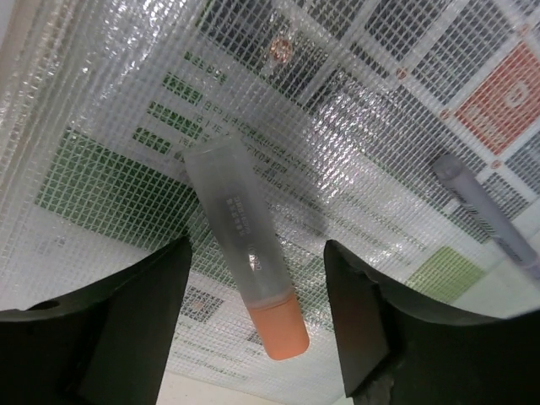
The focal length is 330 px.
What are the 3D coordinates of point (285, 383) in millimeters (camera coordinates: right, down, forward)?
(10, 116, 216)

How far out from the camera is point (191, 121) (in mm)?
121

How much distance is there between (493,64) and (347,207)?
77 millimetres

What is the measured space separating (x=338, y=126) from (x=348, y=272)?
0.058 m

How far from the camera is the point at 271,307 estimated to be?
152 mm

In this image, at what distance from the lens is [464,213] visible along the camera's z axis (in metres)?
0.158

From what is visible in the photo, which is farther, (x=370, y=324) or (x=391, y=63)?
(x=391, y=63)

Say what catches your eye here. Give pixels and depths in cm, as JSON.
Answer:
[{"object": "highlighter", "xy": [240, 245], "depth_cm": 13.7}]

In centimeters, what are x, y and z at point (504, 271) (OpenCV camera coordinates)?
(13.4, 3.6, 18.7)

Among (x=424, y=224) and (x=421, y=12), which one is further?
(x=424, y=224)

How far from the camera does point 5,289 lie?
15.1 centimetres

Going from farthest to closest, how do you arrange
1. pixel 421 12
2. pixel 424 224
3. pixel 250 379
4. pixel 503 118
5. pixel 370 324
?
pixel 250 379 → pixel 424 224 → pixel 503 118 → pixel 421 12 → pixel 370 324

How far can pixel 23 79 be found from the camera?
0.108 m

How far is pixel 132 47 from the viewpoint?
0.106 m

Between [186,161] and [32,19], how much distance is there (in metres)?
0.063

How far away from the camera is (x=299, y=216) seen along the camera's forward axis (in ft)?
0.487

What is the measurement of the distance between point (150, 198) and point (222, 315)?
0.077 meters

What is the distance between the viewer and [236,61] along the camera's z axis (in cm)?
11.2
